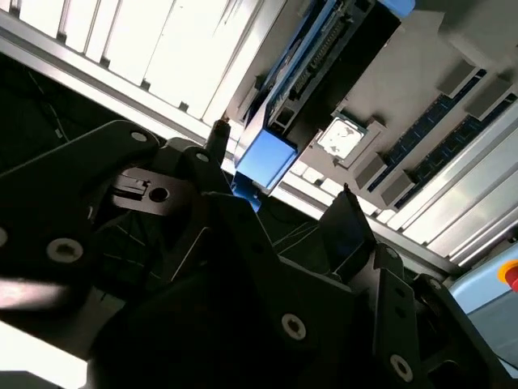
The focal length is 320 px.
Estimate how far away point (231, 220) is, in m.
0.084
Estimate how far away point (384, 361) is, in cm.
6.7
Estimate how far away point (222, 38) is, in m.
0.275
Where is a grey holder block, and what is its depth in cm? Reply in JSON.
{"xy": [369, 173], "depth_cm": 31.0}
